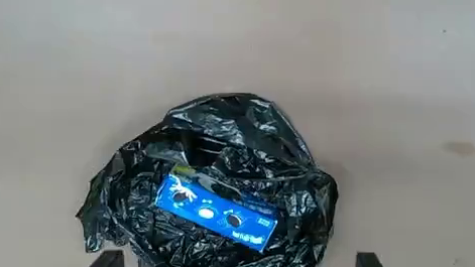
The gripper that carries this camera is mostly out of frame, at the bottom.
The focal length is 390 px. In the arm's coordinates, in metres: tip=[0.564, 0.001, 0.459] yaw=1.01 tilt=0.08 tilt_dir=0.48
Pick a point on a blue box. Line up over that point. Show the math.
Blue box: at (182, 196)
Going straight down, the gripper lands at: (241, 122)
Offset right in the picture ~ -0.087 m
Offset up in the picture ~ -0.111 m
Picture right, in the arm's axes = (cos(yaw), sin(yaw)) = (cos(1.01), sin(1.01)) = (0.532, 0.847)
Picture up, in the arm's axes = (-sin(yaw), cos(yaw)) = (-0.847, 0.532)
Move = offset right * picture right + offset up * picture up = -0.087 * (0.532, 0.847) + (-0.111) * (-0.847, 0.532) = (0.048, -0.133) m
Goal = tip + move = (0.564, 0.001) + (0.048, -0.133) = (0.612, -0.132) m
Length of the move = sqrt(0.048**2 + (-0.133)**2) = 0.141 m
Already lined up (within 0.02 m)? 0.141 >= 0.02, so no
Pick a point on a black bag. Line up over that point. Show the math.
Black bag: at (235, 138)
Going straight down, the gripper lands at: (241, 122)
Offset right in the picture ~ -0.008 m
Offset up in the picture ~ -0.019 m
Picture right, in the arm's axes = (cos(yaw), sin(yaw)) = (cos(1.01), sin(1.01)) = (0.532, 0.847)
Picture up, in the arm's axes = (-sin(yaw), cos(yaw)) = (-0.847, 0.532)
Move = offset right * picture right + offset up * picture up = -0.008 * (0.532, 0.847) + (-0.019) * (-0.847, 0.532) = (0.012, -0.017) m
Goal = tip + move = (0.564, 0.001) + (0.012, -0.017) = (0.576, -0.016) m
Length of the move = sqrt(0.012**2 + (-0.017)**2) = 0.021 m
Already lined up (within 0.02 m)? 0.021 >= 0.02, so no
